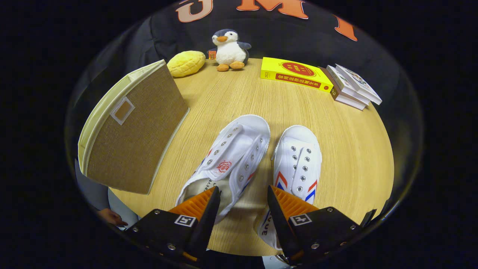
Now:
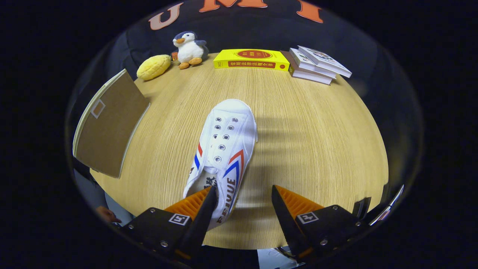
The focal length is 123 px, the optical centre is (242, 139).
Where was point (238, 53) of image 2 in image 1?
[283, 65]
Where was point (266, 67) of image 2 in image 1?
[312, 86]
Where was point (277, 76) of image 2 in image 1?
[321, 98]
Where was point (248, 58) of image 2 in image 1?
[295, 73]
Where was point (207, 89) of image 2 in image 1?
[260, 103]
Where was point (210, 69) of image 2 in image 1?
[254, 77]
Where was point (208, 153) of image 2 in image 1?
[291, 186]
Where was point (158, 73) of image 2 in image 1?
[192, 71]
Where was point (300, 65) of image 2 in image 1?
[342, 90]
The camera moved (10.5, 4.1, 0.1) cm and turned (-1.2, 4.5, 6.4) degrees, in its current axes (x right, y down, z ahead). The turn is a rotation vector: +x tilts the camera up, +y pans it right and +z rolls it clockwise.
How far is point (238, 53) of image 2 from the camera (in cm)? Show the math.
In image 1: (283, 65)
Lens distortion: too large to triangulate
Estimated depth ~ 35.6 cm
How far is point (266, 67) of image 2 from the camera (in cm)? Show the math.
In image 1: (312, 86)
Lens distortion: too large to triangulate
Estimated depth ~ 34.4 cm
